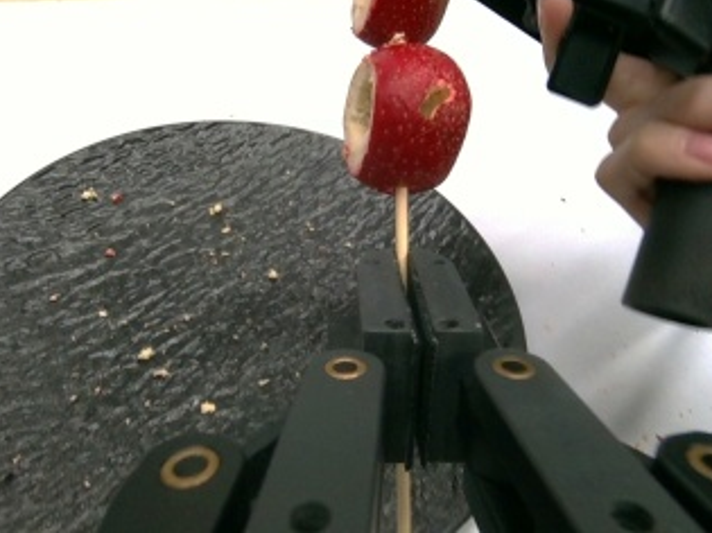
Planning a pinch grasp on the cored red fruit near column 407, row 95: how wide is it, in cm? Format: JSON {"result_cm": 2.5}
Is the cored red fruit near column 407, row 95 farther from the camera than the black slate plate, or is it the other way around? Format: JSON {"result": "black slate plate"}
